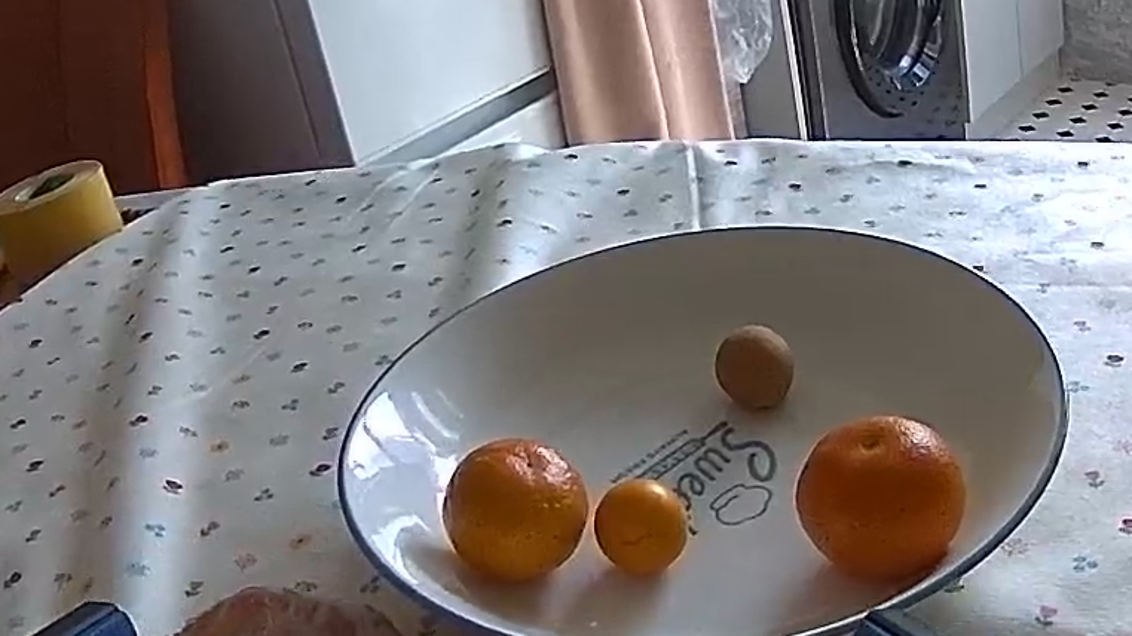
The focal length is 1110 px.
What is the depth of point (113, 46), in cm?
117.6
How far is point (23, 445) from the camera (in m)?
0.454
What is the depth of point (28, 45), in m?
1.255
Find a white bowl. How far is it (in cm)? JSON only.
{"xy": [1004, 318], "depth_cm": 30.6}
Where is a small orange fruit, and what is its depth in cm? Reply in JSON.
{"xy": [641, 525], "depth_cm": 28.7}
